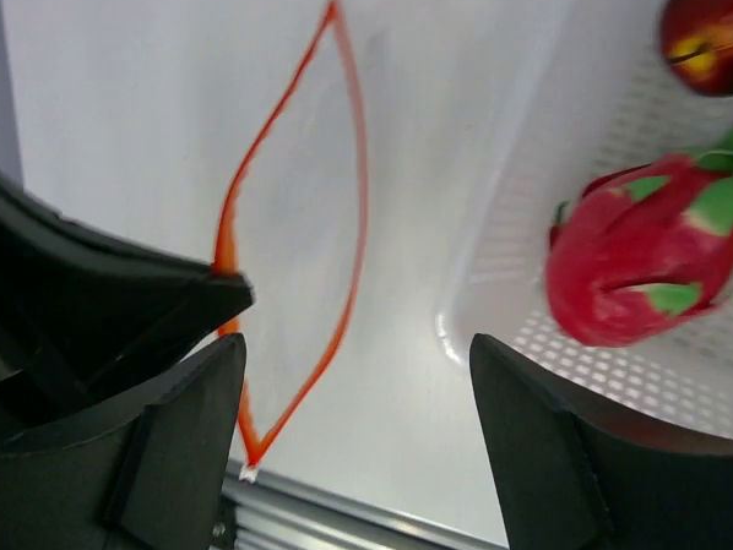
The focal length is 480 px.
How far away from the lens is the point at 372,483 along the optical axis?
465 millimetres

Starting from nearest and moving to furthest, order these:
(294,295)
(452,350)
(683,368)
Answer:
(452,350)
(683,368)
(294,295)

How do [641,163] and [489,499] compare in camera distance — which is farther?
[489,499]

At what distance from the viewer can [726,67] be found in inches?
9.78

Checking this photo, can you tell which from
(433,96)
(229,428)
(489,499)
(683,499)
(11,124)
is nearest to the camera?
(683,499)

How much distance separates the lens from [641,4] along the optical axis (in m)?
0.31

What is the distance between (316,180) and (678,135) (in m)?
0.28

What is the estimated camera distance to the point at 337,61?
41.4 centimetres

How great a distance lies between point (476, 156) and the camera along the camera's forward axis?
373mm

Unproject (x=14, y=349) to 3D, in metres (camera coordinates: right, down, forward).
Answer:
(-0.097, 0.021, 0.129)

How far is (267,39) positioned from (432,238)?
24.1cm

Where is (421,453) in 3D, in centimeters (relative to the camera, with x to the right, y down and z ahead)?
(5.0, 16.4, 43.6)

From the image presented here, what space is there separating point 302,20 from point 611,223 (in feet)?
1.05

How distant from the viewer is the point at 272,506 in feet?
1.75

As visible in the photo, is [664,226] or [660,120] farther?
[660,120]

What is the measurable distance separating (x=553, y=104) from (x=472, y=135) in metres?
0.06

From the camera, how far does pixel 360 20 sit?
1.310 feet

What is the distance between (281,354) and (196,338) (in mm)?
294

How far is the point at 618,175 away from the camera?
0.29 meters

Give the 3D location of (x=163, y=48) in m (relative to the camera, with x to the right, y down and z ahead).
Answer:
(-0.214, -0.239, 0.503)

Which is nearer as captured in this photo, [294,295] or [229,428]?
[229,428]

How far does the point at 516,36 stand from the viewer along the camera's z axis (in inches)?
13.67

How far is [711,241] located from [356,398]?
317 millimetres
